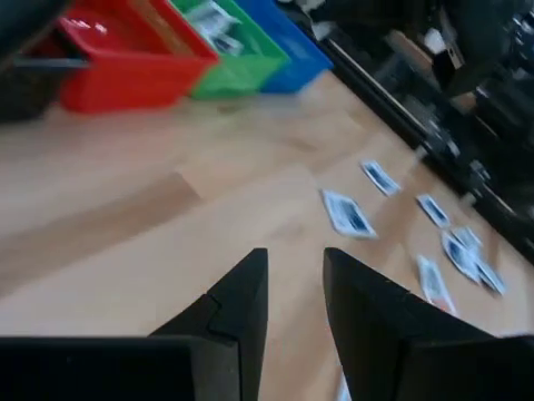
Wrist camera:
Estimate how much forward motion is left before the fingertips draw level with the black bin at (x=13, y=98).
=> About 9.4 centimetres.
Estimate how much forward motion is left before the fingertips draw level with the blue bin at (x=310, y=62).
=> About 34.5 centimetres.
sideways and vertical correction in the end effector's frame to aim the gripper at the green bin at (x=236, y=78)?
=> Left 3.8 centimetres / up 5.1 centimetres.
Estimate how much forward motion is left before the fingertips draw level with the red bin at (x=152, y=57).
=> About 14.7 centimetres.
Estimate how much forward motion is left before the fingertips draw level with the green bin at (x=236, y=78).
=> About 25.8 centimetres.
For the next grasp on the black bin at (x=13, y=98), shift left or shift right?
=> Left.
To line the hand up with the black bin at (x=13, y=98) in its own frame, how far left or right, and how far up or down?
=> Left 13.9 centimetres / up 4.4 centimetres.
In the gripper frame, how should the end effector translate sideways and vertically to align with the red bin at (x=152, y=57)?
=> Left 8.1 centimetres / up 6.5 centimetres.
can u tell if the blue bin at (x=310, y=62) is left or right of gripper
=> Right.
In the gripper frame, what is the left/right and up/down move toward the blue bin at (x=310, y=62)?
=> Right 4.1 centimetres / up 6.6 centimetres.
